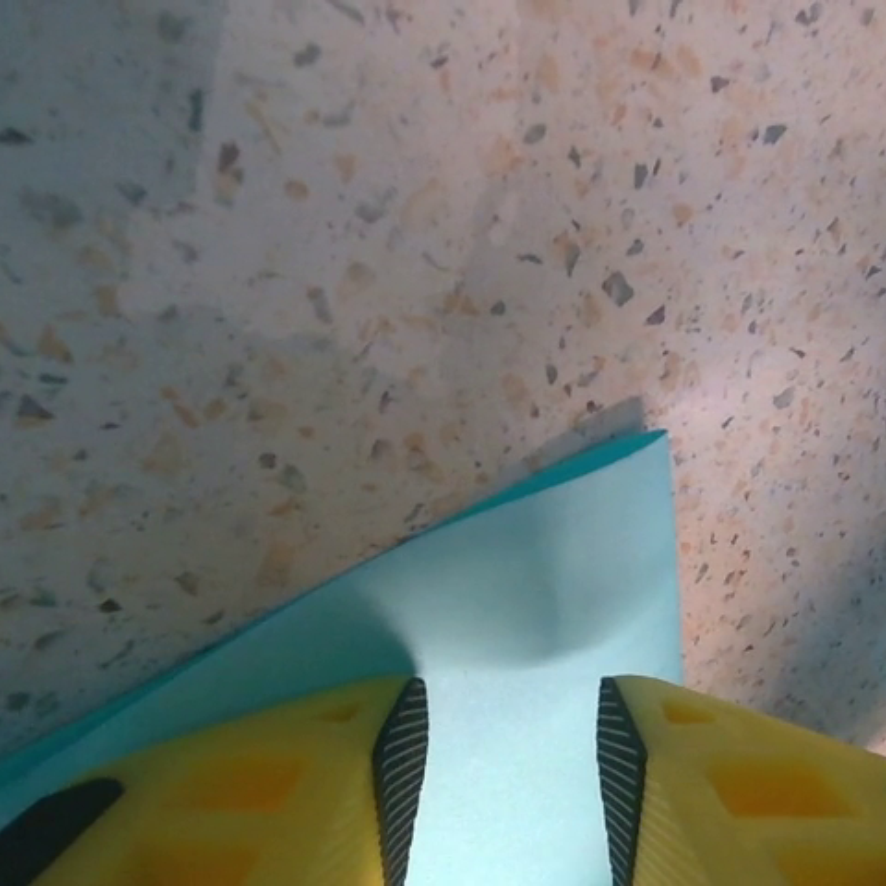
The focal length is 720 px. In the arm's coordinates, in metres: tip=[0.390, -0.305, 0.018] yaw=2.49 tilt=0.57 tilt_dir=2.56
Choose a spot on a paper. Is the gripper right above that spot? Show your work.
Paper: pixel (536, 591)
Spot straight below the gripper: (483, 677)
Error right in the picture ≈ 0.009 m
Error up in the picture ≈ 0.012 m
Picture right, in the arm's axes = (cos(yaw), sin(yaw)) = (cos(2.49), sin(2.49)) = (-0.795, 0.606)
Picture up, in the arm's axes = (-sin(yaw), cos(yaw)) = (-0.606, -0.795)
Move = error right × picture right + error up × picture up = 0.009 × (-0.795, 0.606) + 0.012 × (-0.606, -0.795) = (-0.014, -0.004) m
Target = tip + move = (0.390, -0.305) + (-0.014, -0.004) = (0.376, -0.309) m
Distance to move = √((-0.014)² + (-0.004)²) = 0.015 m
Lined up (within 0.02 m)? 0.015 < 0.02, so yes
